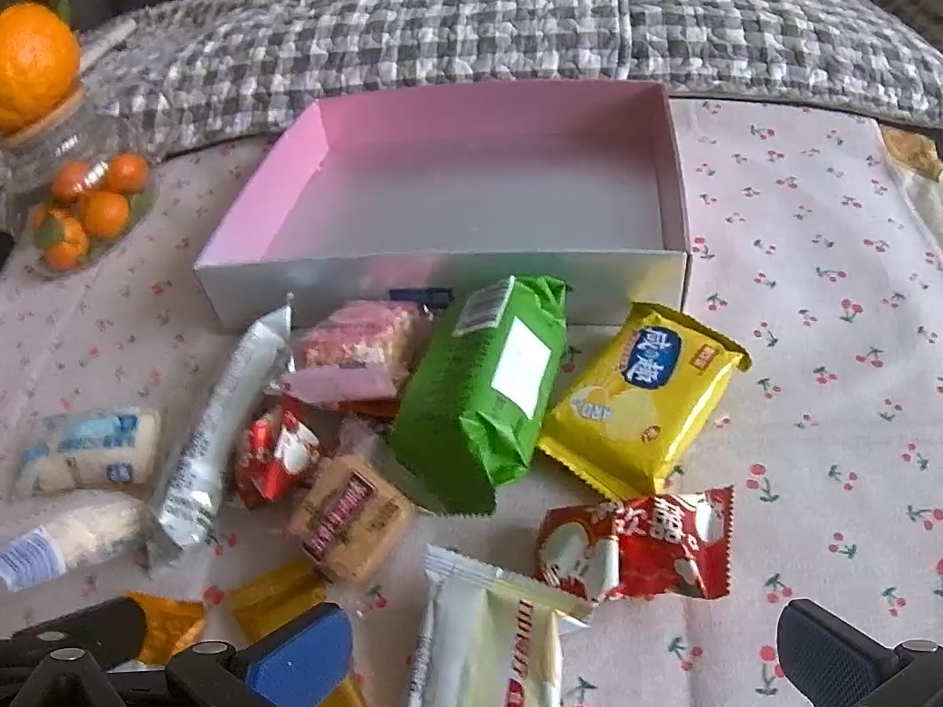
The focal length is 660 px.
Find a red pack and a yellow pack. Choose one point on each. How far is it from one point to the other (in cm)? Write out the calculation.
Red pack: at (650, 546), depth ≈ 21.7 cm
Yellow pack: at (640, 403), depth ≈ 25.6 cm
Gap across the image ≈ 5.1 cm
Depth gap = 25.6 - 21.7 = 3.9 cm
Straight-line distance = sqrt(gap across the image^2 + depth gap^2) = sqrt(5.1^2 + 3.9^2) = 6.4 cm
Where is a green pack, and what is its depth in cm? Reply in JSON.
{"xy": [475, 403], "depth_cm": 22.4}
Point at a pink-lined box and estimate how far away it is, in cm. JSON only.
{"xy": [460, 189], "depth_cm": 38.7}
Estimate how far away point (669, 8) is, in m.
0.427
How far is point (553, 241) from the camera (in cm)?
35.3
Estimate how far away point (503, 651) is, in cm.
20.3
